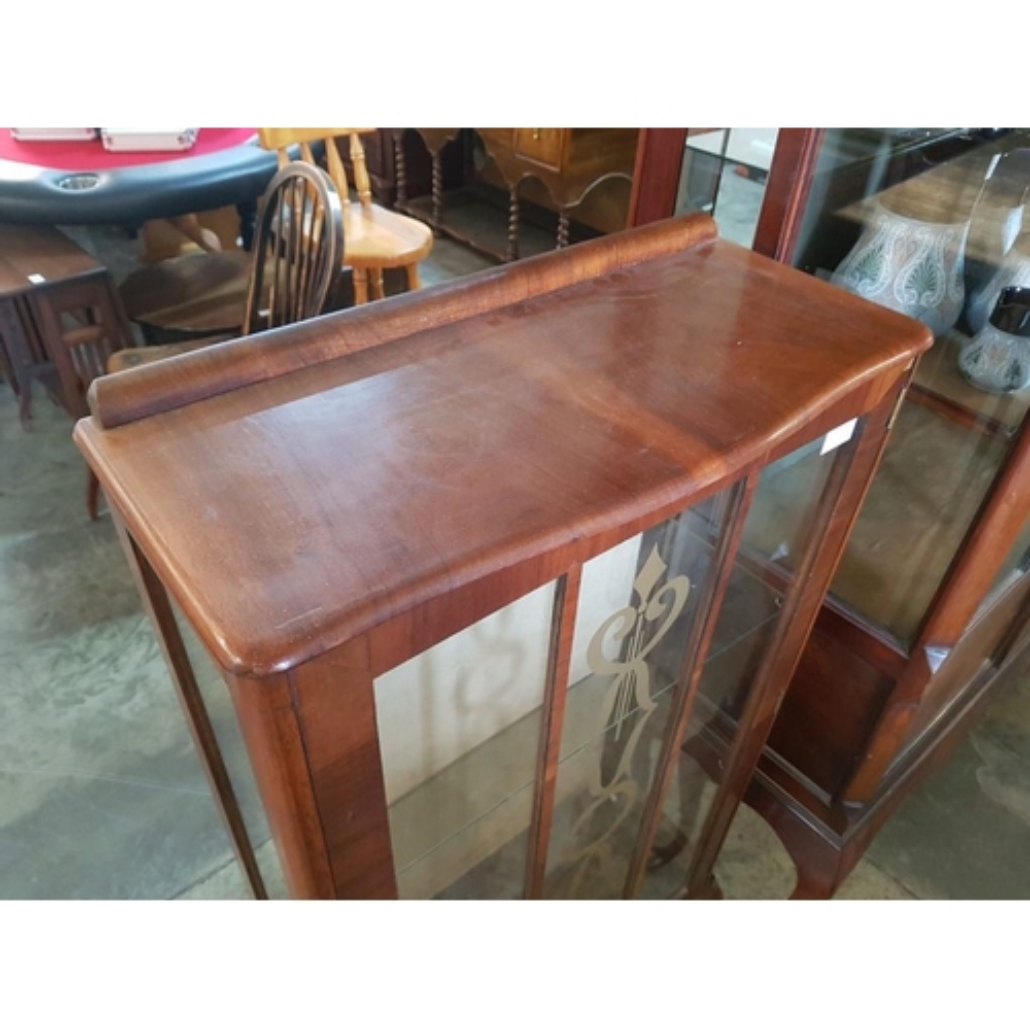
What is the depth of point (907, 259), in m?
0.878
